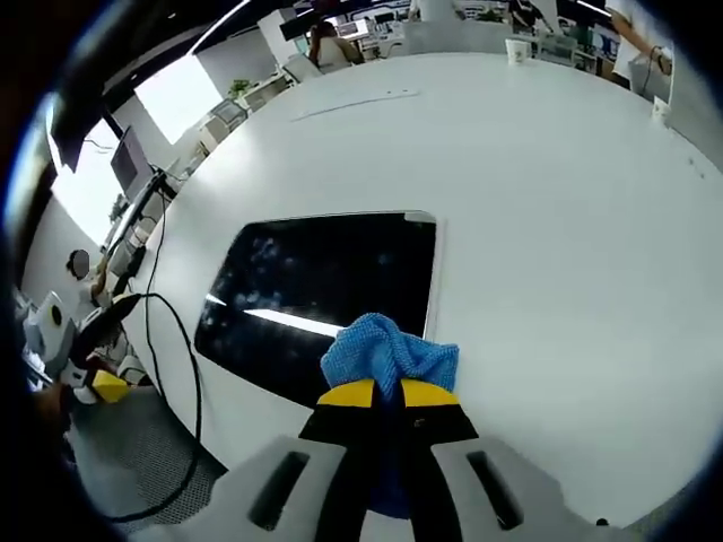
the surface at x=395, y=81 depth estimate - 428 mm
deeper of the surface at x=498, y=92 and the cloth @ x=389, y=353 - the surface at x=498, y=92
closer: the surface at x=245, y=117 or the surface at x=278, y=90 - the surface at x=245, y=117
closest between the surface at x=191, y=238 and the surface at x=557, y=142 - the surface at x=557, y=142
